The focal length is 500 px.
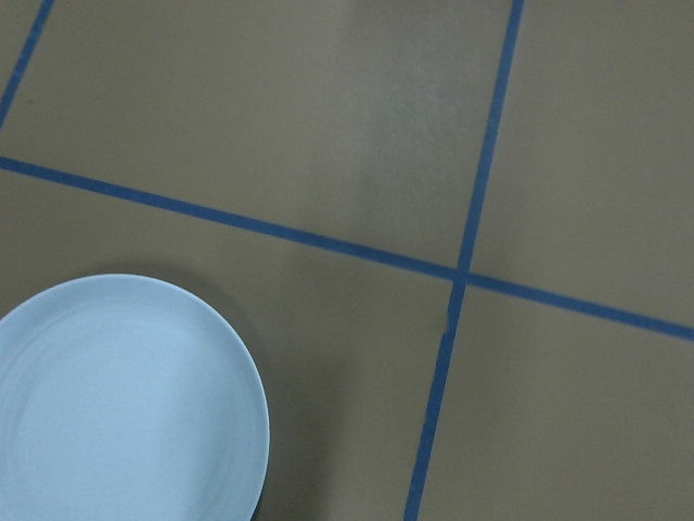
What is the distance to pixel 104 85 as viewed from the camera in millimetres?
422

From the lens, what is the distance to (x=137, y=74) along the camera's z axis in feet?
1.389

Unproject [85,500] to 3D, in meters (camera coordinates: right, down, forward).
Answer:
(-0.188, 0.173, 0.357)

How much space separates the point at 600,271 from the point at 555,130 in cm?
12.1

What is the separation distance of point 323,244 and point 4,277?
9.84 inches

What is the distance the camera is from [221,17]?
17.07 inches

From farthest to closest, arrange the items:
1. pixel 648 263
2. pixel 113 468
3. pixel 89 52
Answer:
1. pixel 89 52
2. pixel 648 263
3. pixel 113 468

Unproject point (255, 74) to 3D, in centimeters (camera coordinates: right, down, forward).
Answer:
(-7.9, -15.6, 42.4)

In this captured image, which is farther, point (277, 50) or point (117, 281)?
point (277, 50)

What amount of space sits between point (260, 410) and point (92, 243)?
0.618 feet

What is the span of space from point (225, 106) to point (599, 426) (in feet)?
1.263

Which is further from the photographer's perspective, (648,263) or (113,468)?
(648,263)

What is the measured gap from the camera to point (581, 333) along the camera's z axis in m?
0.384

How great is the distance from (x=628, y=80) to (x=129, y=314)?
0.450 meters

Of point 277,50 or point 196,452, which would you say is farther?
point 277,50

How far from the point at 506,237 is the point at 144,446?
31.7cm

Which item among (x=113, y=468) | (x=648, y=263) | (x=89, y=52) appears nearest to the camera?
(x=113, y=468)

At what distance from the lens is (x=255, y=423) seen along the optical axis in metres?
0.359

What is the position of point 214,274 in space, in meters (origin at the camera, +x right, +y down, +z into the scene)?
(-0.105, 0.012, 0.392)

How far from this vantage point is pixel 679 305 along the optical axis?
389 millimetres

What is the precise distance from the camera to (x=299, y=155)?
41.0 centimetres

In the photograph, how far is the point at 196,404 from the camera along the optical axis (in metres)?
0.371

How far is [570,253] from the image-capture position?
15.60 inches
